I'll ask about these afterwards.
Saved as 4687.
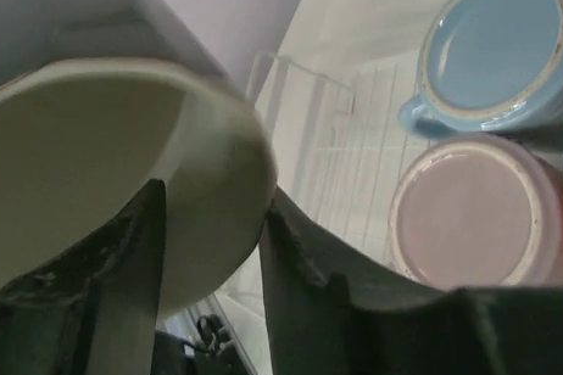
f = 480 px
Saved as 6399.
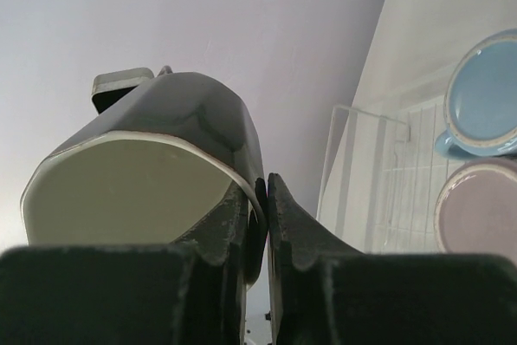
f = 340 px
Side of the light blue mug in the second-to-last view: right.
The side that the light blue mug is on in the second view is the right.
